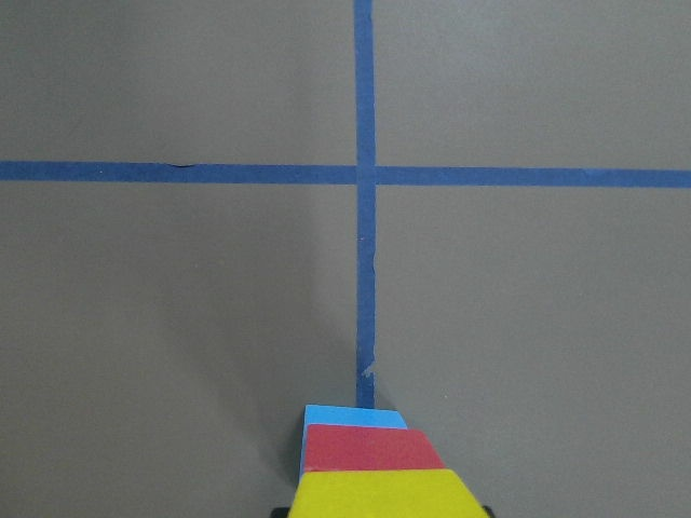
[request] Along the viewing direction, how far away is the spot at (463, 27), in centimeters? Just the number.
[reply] 27
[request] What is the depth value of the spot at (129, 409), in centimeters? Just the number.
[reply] 26
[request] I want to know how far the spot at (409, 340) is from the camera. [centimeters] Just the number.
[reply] 27
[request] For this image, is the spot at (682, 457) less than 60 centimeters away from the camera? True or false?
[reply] true
